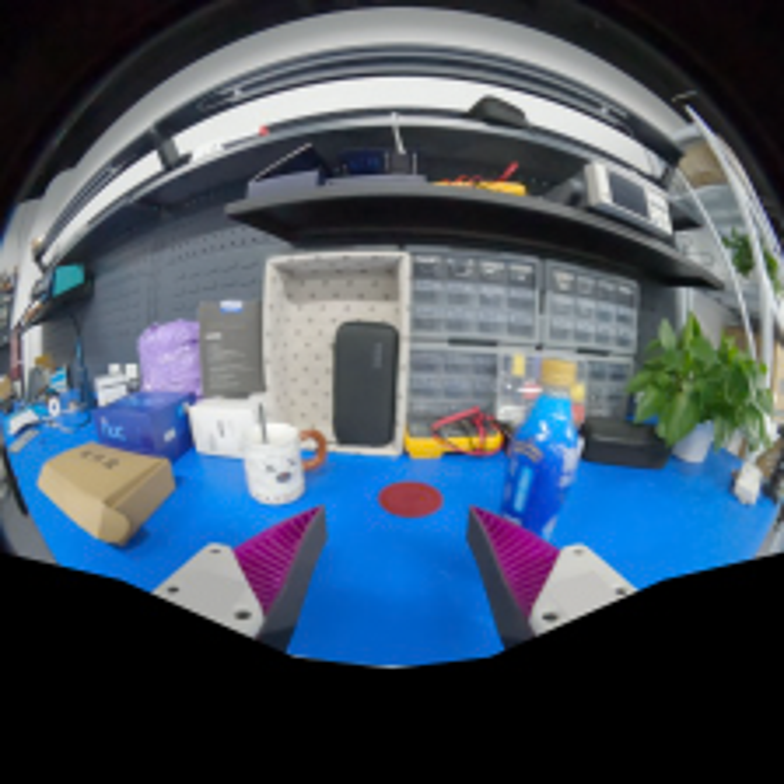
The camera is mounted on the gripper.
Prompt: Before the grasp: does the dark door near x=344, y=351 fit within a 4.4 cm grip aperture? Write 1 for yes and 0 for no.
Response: 0

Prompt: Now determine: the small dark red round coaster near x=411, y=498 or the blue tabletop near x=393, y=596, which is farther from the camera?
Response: The small dark red round coaster is further.

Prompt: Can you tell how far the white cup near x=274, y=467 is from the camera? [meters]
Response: 0.355 m from the camera.

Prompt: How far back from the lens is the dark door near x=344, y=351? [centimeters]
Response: About 50.0 cm.

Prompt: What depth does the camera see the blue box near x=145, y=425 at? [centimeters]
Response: Its depth is about 38.0 cm.

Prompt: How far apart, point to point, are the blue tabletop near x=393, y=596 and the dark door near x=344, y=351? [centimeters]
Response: Around 37.5 cm, point to point.

